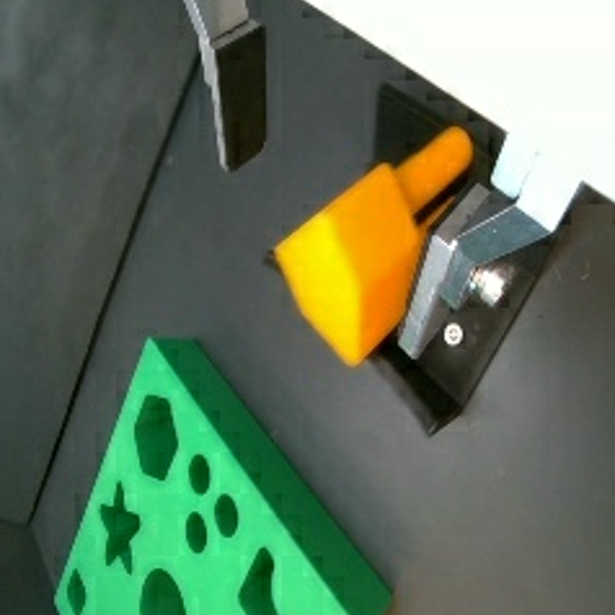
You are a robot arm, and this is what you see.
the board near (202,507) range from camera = 11.3 in
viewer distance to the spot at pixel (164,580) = 13.1 in
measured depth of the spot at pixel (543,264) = 8.9 in
